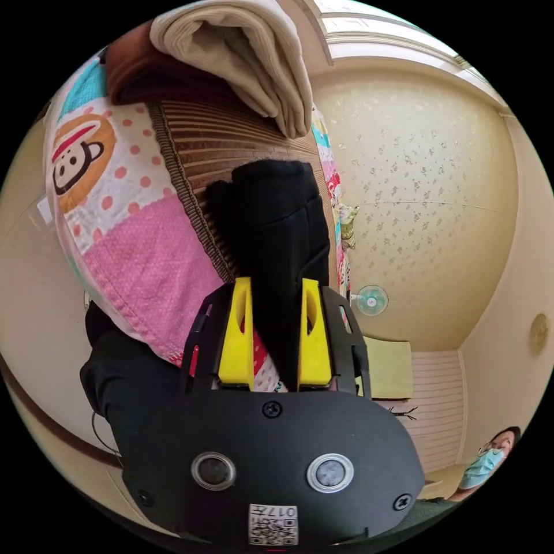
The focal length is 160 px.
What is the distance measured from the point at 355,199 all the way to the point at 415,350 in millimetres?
3089

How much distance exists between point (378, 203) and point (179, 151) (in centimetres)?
189.2

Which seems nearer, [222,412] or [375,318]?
[222,412]

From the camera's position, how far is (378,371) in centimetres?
217.6

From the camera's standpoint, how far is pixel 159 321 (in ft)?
0.443

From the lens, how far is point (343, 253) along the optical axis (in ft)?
5.317

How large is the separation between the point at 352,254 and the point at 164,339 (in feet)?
6.919

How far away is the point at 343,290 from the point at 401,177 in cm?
135.3

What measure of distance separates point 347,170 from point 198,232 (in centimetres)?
180.6

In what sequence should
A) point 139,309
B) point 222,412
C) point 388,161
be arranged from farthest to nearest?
point 388,161 → point 139,309 → point 222,412

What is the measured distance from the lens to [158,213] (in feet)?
0.401

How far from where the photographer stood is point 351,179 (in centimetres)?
140.2

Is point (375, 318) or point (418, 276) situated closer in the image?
point (418, 276)

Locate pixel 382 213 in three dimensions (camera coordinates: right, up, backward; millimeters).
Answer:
(1132, 756, -1480)

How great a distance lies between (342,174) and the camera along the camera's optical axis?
1401mm

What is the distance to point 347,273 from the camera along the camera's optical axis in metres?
1.832

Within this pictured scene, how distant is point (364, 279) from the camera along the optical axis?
6.765 ft

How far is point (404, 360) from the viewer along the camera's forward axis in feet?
7.130

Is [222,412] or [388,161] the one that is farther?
[388,161]

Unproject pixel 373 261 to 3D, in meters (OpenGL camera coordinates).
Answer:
(1.201, 0.272, -1.856)

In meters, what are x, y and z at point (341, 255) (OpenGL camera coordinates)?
(0.612, 0.263, -1.500)

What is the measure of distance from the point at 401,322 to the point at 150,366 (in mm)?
3086

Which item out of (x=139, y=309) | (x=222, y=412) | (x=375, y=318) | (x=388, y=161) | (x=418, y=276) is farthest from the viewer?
(x=375, y=318)
